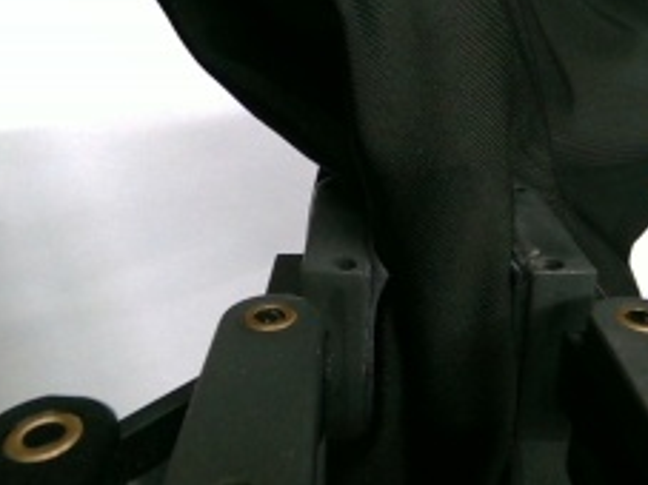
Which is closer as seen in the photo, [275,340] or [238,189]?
[275,340]

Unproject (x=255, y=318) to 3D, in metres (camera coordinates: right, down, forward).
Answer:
(-0.008, 0.009, 0.075)

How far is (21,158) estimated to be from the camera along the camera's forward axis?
28.1 cm

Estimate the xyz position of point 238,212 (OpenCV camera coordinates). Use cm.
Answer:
(-4.1, -1.5, 30.9)

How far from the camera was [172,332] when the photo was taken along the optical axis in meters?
0.27

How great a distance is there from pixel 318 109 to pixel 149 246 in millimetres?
204

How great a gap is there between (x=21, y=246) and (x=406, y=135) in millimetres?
228

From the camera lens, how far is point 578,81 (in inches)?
5.79

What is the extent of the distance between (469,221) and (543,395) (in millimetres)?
26

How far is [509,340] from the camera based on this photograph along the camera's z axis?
0.269 ft

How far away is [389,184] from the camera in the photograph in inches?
3.24

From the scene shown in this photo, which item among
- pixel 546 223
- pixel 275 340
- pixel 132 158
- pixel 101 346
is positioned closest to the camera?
pixel 275 340

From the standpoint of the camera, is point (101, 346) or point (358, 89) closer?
point (358, 89)

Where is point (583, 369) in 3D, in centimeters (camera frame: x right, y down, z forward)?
(3.2, 1.6, 7.5)

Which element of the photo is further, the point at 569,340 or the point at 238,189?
the point at 238,189

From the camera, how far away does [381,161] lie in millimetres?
82

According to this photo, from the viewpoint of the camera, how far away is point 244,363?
0.219 ft

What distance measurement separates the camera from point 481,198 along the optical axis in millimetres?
82

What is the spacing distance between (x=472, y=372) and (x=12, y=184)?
249mm

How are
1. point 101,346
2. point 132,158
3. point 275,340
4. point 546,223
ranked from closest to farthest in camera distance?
point 275,340, point 546,223, point 101,346, point 132,158

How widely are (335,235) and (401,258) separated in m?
0.01

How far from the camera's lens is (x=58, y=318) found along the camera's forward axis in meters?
0.26

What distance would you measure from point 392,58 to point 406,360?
0.04 meters
